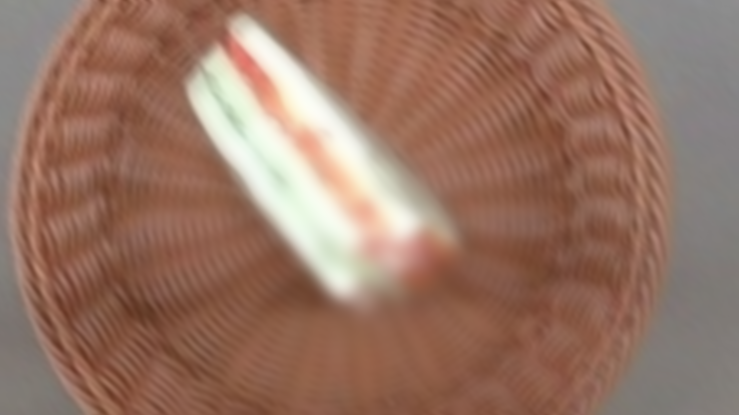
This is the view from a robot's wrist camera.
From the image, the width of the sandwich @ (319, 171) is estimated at 5 cm.
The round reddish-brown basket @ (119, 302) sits 61 cm from the camera.
